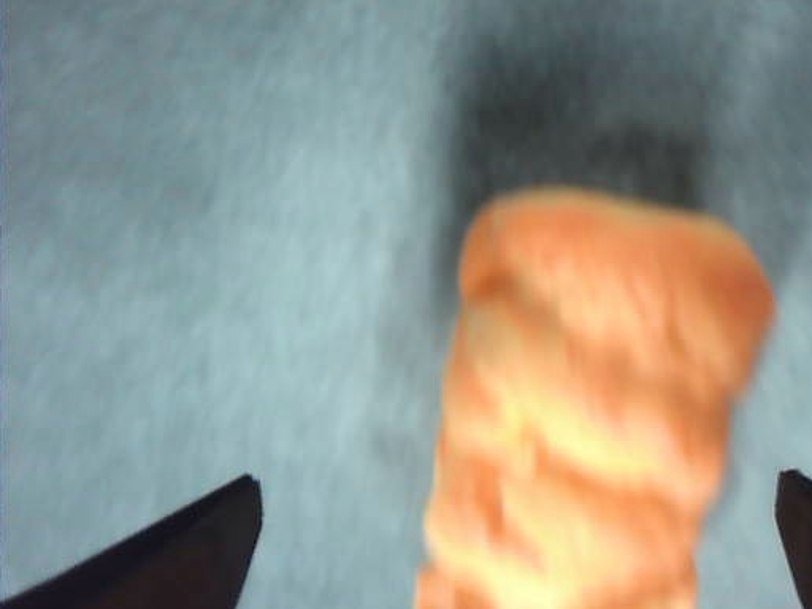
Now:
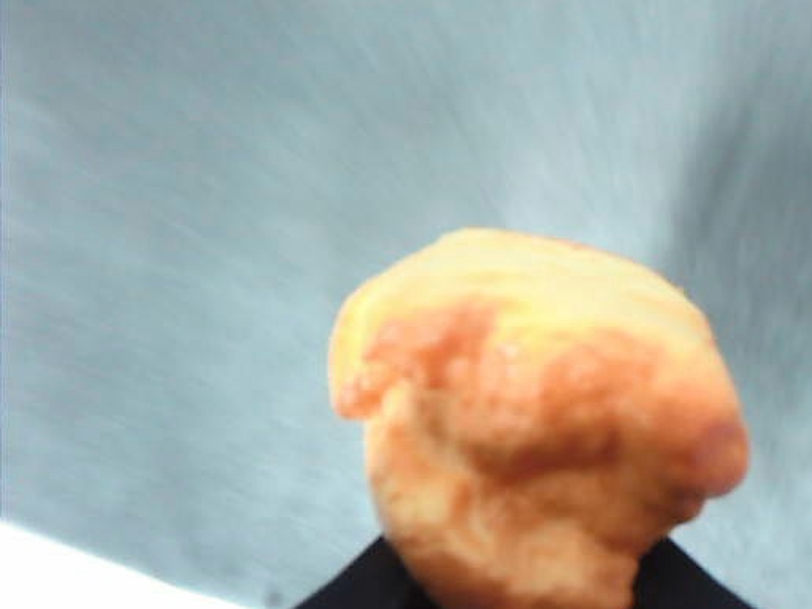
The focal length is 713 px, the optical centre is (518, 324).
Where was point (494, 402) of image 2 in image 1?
moved
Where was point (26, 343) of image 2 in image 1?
out of view
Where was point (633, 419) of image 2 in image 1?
moved
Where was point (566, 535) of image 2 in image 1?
moved
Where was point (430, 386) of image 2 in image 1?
moved
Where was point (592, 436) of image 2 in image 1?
moved
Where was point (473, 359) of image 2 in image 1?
moved
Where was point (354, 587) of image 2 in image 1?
on the gripper
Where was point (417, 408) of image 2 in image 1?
moved
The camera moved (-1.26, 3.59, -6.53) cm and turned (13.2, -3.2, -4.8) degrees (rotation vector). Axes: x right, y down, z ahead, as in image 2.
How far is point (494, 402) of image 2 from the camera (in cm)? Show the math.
Same point in image 1: it moved, so can't triangulate
Depth: about 7.4 cm
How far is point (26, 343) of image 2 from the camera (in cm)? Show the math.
Same point in image 1: out of view, so can't triangulate
Depth: about 27.5 cm
